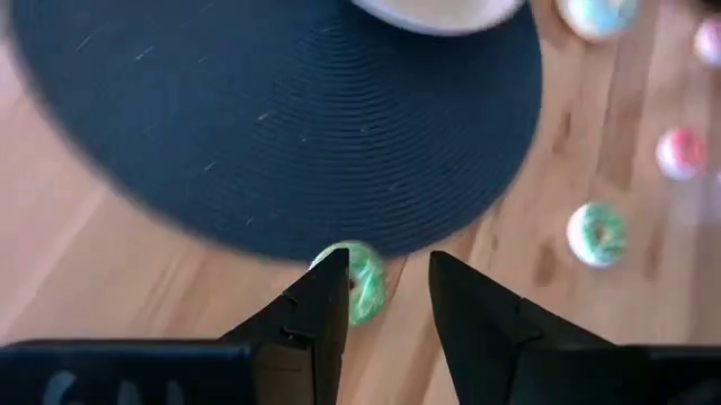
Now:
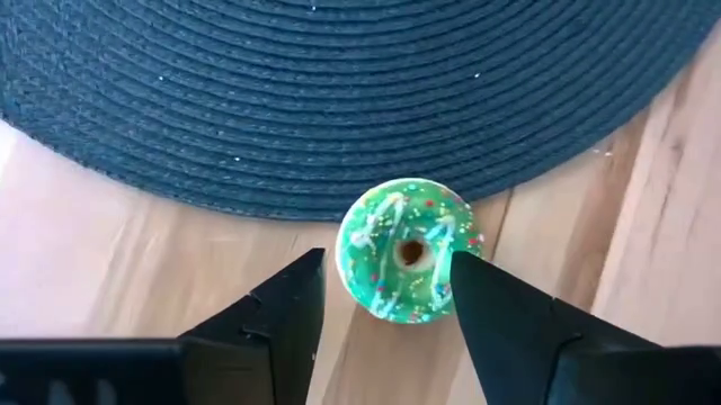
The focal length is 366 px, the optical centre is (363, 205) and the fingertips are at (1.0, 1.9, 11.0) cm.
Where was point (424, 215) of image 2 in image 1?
[358, 263]
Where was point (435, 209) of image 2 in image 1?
[364, 260]
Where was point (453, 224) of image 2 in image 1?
[373, 270]
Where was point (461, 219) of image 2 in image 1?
[378, 269]
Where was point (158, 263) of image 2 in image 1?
[187, 284]
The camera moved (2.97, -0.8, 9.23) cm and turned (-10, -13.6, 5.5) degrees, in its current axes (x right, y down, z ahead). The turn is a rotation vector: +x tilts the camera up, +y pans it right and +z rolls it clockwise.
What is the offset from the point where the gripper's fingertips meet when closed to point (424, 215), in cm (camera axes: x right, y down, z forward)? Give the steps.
Match in image 1: (358, 263)
Lens distortion: small
With the camera's turn undone = (358, 263) rotated by (10, 13.6, -5.5) degrees = (449, 195)
Parallax in x = 449 - 424 = 25 px
Pixels from centre = 449 - 363 = 86 px
Depth = (focal length × move right - pixels from centre × move ahead) / parallax = (366 × 2.97 - 86 × 9.23) / 25 = (1087.02 - 793.78) / 25 = 293.24 / 25 = 11.7 cm
Right of the camera = (x - centre x) × depth / focal length = (424 - 363) × 11.7 / 366 = 1.9 cm
Down from the camera = (y - centre y) × depth / focal length = (215 - 205) × 11.7 / 366 = 0.3 cm
From the fingertips = (right, down, depth) - fingertips = (1.9, 0.3, 11.7) - (1.0, 1.9, 11.0) = (0.9, -1.6, 0.7) cm
Between the fingers? maybe
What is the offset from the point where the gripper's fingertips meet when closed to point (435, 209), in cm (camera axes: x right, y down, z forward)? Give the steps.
Match in image 1: (364, 260)
Lens distortion: small
With the camera's turn undone = (364, 260) rotated by (10, 13.6, -5.5) degrees = (455, 192)
Parallax in x = 455 - 435 = 20 px
Pixels from centre = 455 - 363 = 92 px
Depth = (focal length × move right - pixels from centre × move ahead) / parallax = (366 × 2.97 - 92 × 9.23) / 20 = (1087.02 - 849.16) / 20 = 237.86 / 20 = 11.9 cm
Right of the camera = (x - centre x) × depth / focal length = (435 - 363) × 11.9 / 366 = 2.3 cm
Down from the camera = (y - centre y) × depth / focal length = (209 - 205) × 11.9 / 366 = 0.1 cm
From the fingertips = (right, down, depth) - fingertips = (2.3, 0.1, 11.9) - (1.0, 1.9, 11.0) = (1.3, -1.8, 0.9) cm
Between the fingers? no
